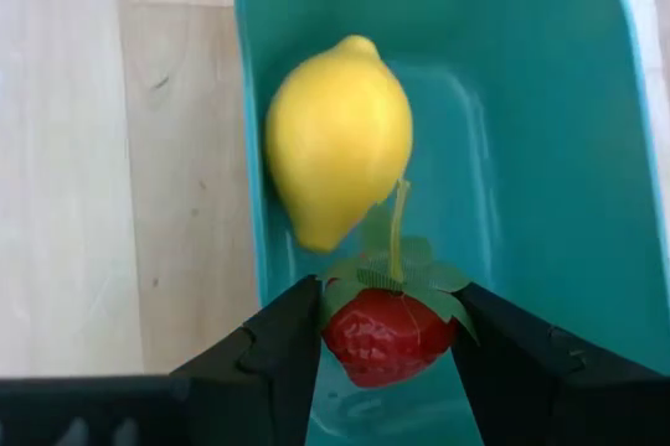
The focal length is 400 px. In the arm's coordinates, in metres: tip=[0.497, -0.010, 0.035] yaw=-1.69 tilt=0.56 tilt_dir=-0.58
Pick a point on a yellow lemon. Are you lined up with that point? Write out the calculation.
Yellow lemon: pixel (338, 136)
Going straight down, the gripper lands at: (387, 296)
Offset right in the picture: about -0.017 m
Offset up in the picture: about 0.040 m
Picture right, in the arm's axes = (cos(yaw), sin(yaw)) = (cos(-1.69), sin(-1.69)) = (-0.119, -0.993)
Picture up, in the arm's axes = (-sin(yaw), cos(yaw)) = (0.993, -0.119)
Move = offset right * picture right + offset up * picture up = -0.017 * (-0.119, -0.993) + 0.040 * (0.993, -0.119) = (0.042, 0.012) m
New position = tip + move = (0.497, -0.010) + (0.042, 0.012) = (0.539, 0.002) m
Distance to move = sqrt(0.042^2 + 0.012^2) = 0.044 m
Lined up (within 0.02 m)? 0.044 >= 0.02, so no
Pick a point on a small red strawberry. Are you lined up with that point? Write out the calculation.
Small red strawberry: pixel (385, 345)
Going straight down, the gripper lands at: (387, 296)
Offset right in the picture: about -0.011 m
Offset up in the picture: about -0.008 m
Picture right, in the arm's axes = (cos(yaw), sin(yaw)) = (cos(-1.69), sin(-1.69)) = (-0.119, -0.993)
Picture up, in the arm's axes = (-sin(yaw), cos(yaw)) = (0.993, -0.119)
Move = offset right * picture right + offset up * picture up = -0.011 * (-0.119, -0.993) + (-0.008) * (0.993, -0.119) = (-0.007, 0.012) m
New position = tip + move = (0.497, -0.010) + (-0.007, 0.012) = (0.490, 0.002) m
Distance to move = sqrt((-0.007)^2 + 0.012^2) = 0.014 m
Lined up (within 0.02 m)? 0.014 < 0.02, so yes
